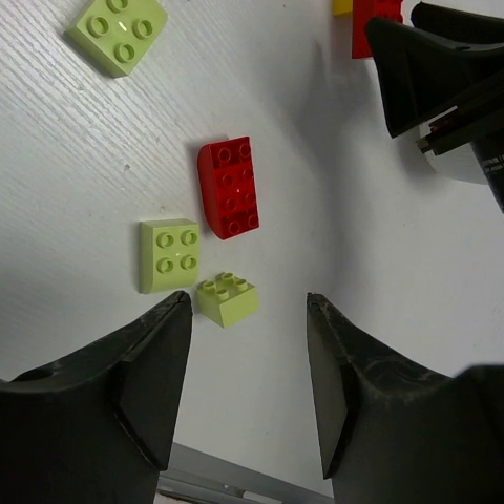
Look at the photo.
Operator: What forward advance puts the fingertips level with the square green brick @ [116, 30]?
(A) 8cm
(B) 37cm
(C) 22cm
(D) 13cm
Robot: (D)
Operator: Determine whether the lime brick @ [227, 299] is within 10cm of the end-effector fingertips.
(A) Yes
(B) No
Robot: (B)
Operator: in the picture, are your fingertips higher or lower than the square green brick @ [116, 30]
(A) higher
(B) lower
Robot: (B)
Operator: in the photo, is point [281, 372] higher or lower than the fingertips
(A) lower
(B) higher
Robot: (A)
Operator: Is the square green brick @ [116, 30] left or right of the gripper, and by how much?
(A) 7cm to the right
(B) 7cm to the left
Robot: (B)
